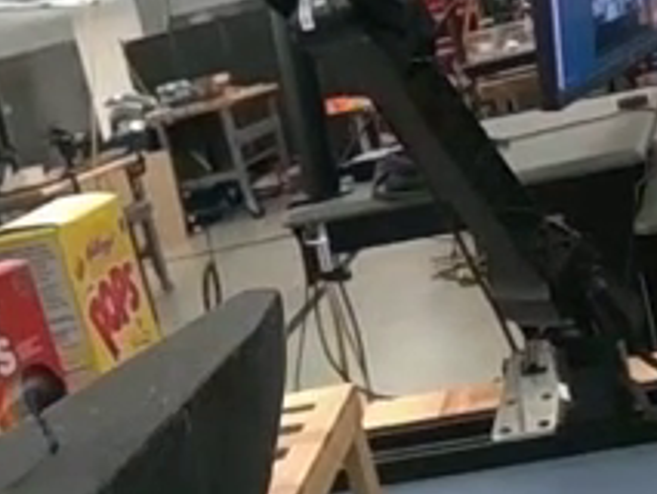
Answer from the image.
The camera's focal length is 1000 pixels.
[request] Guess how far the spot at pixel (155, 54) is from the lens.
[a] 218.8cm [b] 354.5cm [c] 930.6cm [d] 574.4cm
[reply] [d] 574.4cm
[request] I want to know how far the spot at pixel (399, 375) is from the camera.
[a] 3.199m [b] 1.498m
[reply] [a] 3.199m
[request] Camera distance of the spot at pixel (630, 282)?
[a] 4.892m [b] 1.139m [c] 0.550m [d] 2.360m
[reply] [b] 1.139m
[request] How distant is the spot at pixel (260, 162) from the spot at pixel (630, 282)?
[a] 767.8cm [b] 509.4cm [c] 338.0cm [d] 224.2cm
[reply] [b] 509.4cm
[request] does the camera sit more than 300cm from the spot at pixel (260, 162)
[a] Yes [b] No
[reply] [a] Yes
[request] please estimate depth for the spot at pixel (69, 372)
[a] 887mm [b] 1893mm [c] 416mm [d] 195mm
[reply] [c] 416mm
